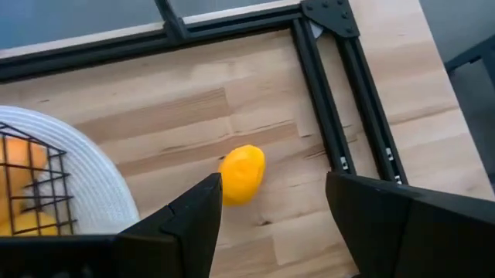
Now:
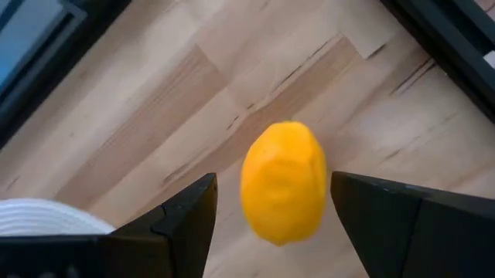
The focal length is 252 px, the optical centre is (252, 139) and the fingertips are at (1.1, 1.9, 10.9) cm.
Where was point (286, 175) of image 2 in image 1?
[247, 168]
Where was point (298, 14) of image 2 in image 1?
[280, 101]
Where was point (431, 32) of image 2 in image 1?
[328, 139]
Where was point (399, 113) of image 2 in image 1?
[303, 168]
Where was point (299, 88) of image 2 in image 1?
[265, 134]
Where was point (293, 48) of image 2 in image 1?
[270, 115]
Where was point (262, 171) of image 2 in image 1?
[236, 162]
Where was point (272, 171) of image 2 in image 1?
[241, 164]
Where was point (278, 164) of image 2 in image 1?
[245, 162]
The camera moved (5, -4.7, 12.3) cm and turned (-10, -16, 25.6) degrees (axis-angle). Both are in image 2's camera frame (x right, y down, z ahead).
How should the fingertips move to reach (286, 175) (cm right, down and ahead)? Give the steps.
Match in image 1: (247, 168)
Lens distortion: small
With the camera's turn undone = (247, 168) rotated by (10, 16, -25.6) degrees = (320, 109)
Shift in y = 109 - 175 = -66 px
Pixels from centre = 109 - 139 = -30 px
Depth = (focal length * move down - pixels from centre * move ahead) / shift = (252 * (-4.7) - (-30) * 12.3) / (-66) = (-1184.4 - (-369)) / (-66) = -815.4 / (-66) = 12.4 cm
Right of the camera = (x - centre x) * depth / focal length = (286 - 252) * 12.4 / 252 = 1.7 cm
Down from the camera = (y - centre y) * depth / focal length = (175 - 139) * 12.4 / 252 = 1.8 cm
From the fingertips = (right, down, depth) - fingertips = (1.7, 1.8, 12.4) - (1.1, 1.9, 10.9) = (0.6, -0.1, 1.5) cm
If I closed now, would that point be between the fingertips? maybe
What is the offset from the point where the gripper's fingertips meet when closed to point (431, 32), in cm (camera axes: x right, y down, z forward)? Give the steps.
Match in image 1: (328, 139)
Lens distortion: small, but there's too little parallax to triangulate reliably
Depth by eye: about 13.2 cm
Right of the camera: about 9.5 cm
Down from the camera: about -5.7 cm
From the fingertips = (right, down, depth) - fingertips = (9.5, -5.7, 13.2) - (1.1, 1.9, 10.9) = (8.4, -7.6, 2.3) cm
If I closed now, would that point be between the fingertips? no
